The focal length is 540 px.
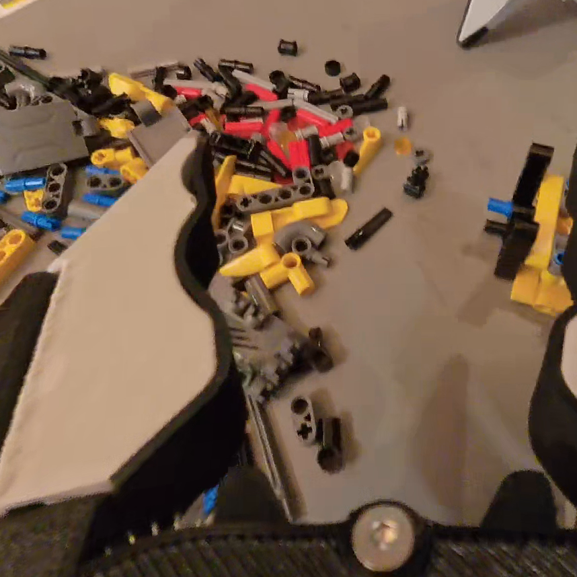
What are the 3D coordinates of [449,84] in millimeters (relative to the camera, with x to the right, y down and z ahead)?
(77, -98, 238)

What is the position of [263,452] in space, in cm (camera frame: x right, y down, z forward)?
(-0.6, 5.1, 19.3)

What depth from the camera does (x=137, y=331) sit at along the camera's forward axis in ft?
0.283

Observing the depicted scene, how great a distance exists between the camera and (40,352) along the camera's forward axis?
0.086 metres

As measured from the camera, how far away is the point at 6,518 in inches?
2.72

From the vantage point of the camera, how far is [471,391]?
0.622ft

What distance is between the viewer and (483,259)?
0.205 m

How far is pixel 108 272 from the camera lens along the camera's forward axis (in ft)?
0.319

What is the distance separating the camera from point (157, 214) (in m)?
0.108

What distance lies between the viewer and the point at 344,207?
0.725 feet

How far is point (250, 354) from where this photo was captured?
0.202 meters
